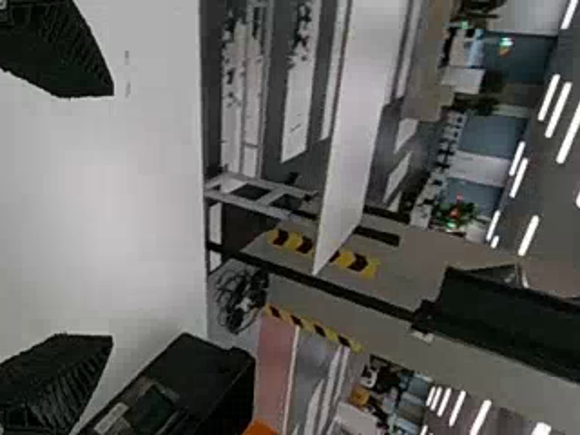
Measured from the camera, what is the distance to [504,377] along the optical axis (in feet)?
7.653

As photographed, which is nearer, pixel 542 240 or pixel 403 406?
pixel 542 240

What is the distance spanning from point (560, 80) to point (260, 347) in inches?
339.55

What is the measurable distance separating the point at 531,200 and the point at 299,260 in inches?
268.14

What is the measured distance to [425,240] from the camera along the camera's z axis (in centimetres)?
290.4

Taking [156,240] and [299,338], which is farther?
[299,338]

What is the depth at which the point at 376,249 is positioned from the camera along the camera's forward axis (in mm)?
2784

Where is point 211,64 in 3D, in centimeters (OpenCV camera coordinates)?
(-35.6, -68.8, 173.5)

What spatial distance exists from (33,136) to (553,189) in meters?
7.832

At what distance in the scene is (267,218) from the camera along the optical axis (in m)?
2.752

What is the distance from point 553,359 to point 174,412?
148.2cm

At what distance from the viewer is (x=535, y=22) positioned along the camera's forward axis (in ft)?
32.027

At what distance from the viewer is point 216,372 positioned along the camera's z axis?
62.6cm

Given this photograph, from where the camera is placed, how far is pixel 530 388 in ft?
7.497

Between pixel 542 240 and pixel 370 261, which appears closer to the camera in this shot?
pixel 370 261

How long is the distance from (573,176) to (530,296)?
5.468 meters

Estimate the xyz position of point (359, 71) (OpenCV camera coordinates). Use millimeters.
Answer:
(220, -468, 1274)

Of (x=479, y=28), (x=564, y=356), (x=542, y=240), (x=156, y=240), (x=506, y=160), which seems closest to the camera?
(x=156, y=240)

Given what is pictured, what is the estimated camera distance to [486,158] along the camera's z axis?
11.270m

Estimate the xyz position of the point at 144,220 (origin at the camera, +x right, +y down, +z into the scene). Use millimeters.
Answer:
(-206, 4, 541)

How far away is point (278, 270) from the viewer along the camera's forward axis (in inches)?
75.05

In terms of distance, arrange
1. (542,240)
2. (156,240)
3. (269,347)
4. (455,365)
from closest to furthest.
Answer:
(156,240)
(455,365)
(269,347)
(542,240)

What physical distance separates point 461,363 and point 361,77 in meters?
1.917
